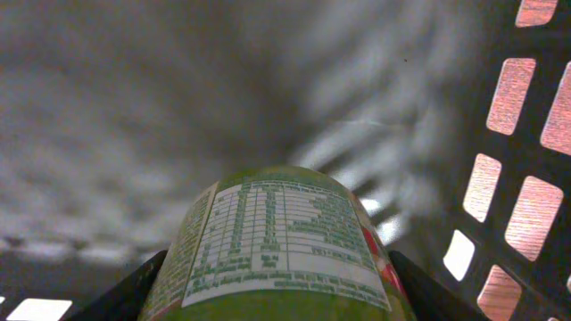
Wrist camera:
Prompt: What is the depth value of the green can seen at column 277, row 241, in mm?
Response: 62 mm

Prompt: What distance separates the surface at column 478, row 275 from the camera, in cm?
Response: 11.1 cm

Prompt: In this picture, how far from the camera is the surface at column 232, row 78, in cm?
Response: 12.9 cm

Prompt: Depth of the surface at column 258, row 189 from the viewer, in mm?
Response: 77 mm

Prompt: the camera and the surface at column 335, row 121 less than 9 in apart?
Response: yes

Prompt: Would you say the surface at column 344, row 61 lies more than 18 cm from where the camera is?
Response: no

